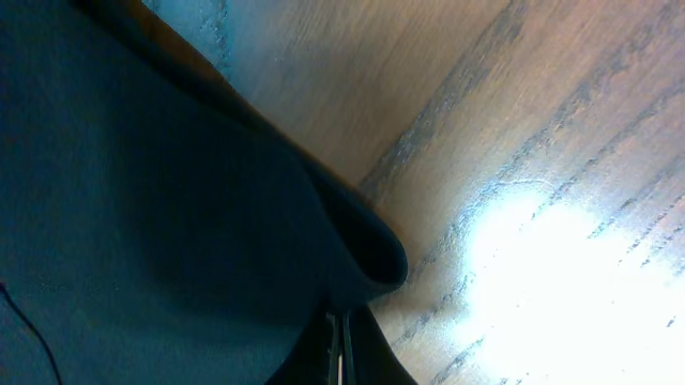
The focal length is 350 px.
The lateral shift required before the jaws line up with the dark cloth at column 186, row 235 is 4.1cm left.
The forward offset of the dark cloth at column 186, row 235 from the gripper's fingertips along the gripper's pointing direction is 0.7cm.
